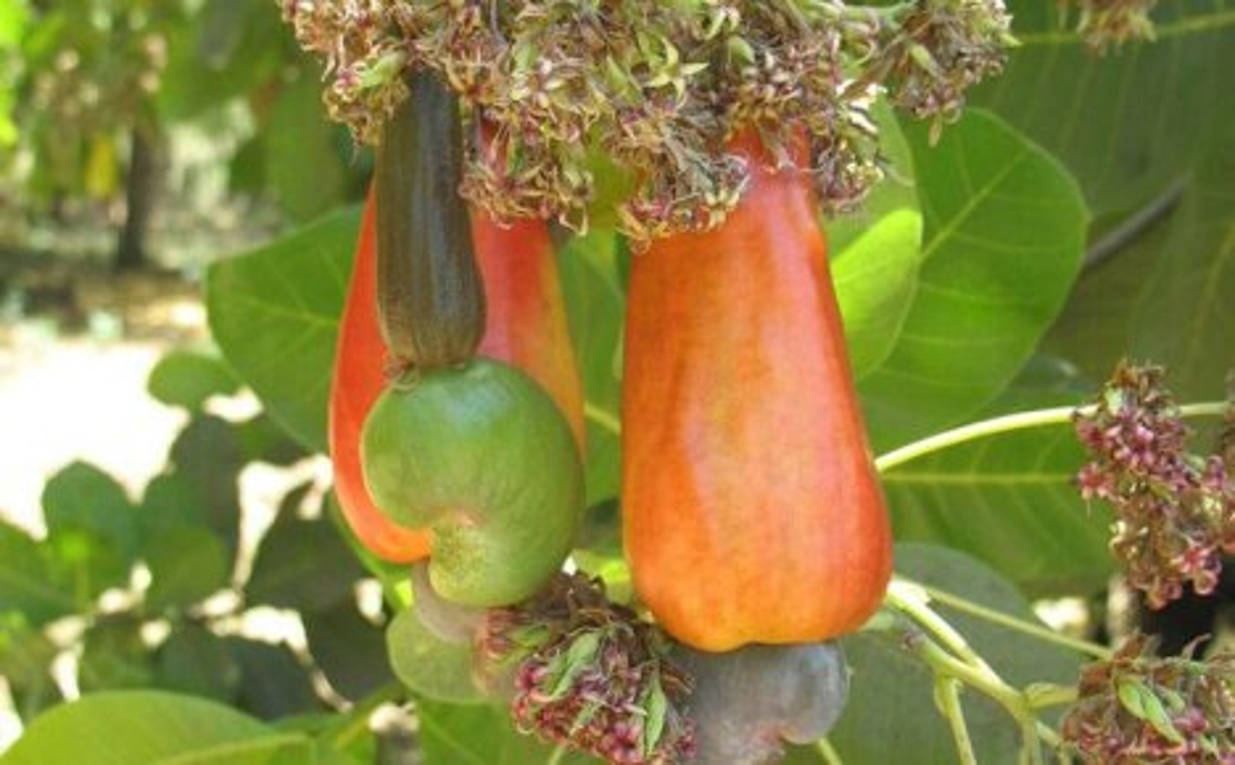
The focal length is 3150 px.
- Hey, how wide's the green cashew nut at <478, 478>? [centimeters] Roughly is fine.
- Around 3 cm.
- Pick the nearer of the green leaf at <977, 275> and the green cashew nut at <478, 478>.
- The green cashew nut.
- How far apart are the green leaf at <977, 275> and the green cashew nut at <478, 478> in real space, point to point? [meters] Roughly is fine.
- Around 0.19 m.
